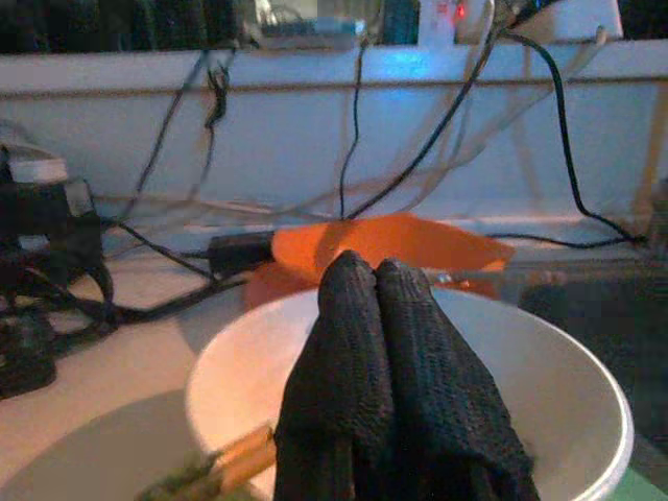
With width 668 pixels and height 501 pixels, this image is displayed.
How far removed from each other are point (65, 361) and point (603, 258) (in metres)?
0.563

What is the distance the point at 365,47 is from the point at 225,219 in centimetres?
25.6

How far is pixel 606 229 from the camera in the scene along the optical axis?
530 millimetres

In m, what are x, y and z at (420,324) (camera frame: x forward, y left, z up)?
(0.069, -0.013, -0.012)

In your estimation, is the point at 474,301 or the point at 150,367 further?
the point at 150,367

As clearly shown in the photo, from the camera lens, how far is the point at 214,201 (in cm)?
51.2

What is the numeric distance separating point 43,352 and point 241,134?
0.302 metres

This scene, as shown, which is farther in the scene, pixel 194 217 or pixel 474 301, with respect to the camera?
pixel 194 217

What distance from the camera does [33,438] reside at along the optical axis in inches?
9.50

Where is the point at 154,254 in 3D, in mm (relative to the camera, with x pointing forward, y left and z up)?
(508, 224, -3)

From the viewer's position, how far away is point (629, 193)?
528 mm

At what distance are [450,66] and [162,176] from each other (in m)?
0.357

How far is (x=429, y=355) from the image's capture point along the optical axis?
0.210 feet

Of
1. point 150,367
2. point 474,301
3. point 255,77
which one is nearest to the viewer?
point 474,301

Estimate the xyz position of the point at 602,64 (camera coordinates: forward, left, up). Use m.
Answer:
(0.463, -0.290, 0.207)

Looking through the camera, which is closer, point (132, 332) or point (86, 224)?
point (132, 332)

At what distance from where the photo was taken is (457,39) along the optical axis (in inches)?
19.46

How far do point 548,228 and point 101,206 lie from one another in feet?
1.823

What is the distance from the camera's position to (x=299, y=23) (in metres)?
0.418

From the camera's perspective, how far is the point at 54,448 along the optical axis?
0.234 m

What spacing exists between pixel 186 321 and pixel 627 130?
0.537 metres

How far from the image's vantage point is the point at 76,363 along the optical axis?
312 millimetres

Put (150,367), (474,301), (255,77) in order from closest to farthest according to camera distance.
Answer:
(474,301) → (150,367) → (255,77)
